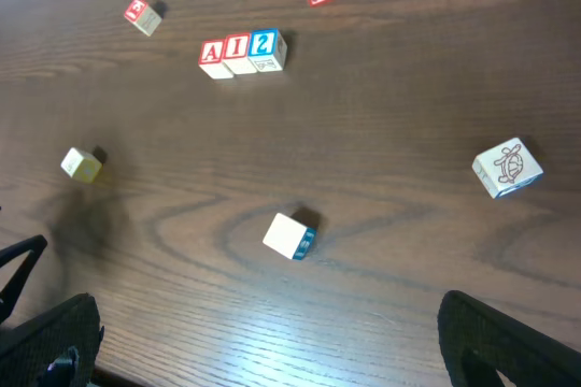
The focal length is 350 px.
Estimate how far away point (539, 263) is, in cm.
24.6
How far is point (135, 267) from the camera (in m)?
0.394
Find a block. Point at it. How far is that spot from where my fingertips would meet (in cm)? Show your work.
Where the fingertips would meet: pixel (262, 320), depth ≈ 9.5 cm
Block: pixel (507, 168), depth ≈ 24.3 cm
Ahead = object depth - fingertip depth = 24.3 - 9.5 = 14.8 cm
Right of the fingertips ≈ 17.1 cm
Down from the fingertips ≈ -5.2 cm
Distance = sqrt(ahead^2 + right^2 + down^2) = sqrt(14.8^2 + 17.1^2 + (-5.2)^2) = 23.2 cm
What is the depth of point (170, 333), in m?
0.357
